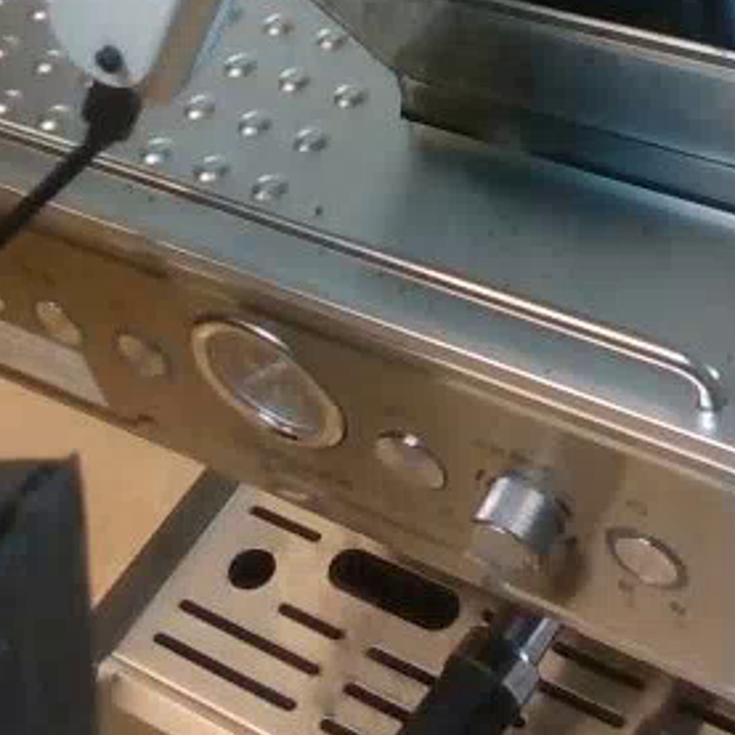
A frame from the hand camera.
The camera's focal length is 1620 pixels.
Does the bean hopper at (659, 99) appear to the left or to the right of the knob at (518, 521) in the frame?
right
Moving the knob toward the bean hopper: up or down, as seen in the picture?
up
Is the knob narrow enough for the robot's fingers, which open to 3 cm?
Yes
